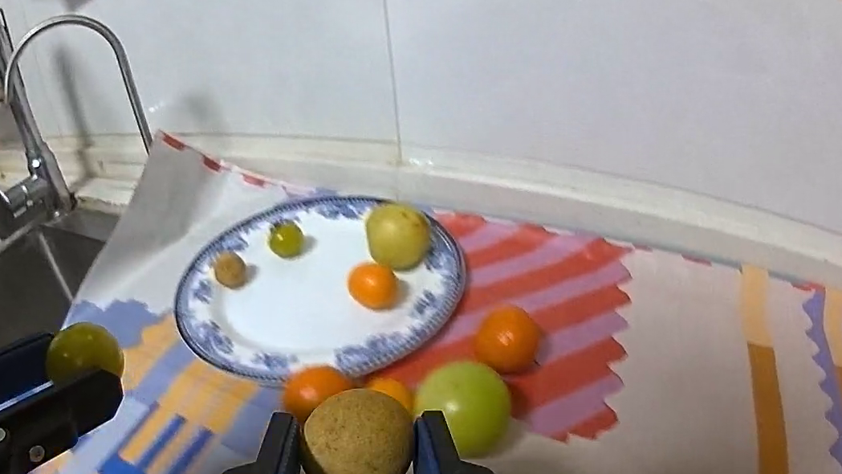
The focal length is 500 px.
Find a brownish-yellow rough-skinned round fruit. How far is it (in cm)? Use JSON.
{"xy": [356, 443], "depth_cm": 10.4}
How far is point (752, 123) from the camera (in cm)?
25.7
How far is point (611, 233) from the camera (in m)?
0.357
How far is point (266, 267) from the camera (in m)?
0.400
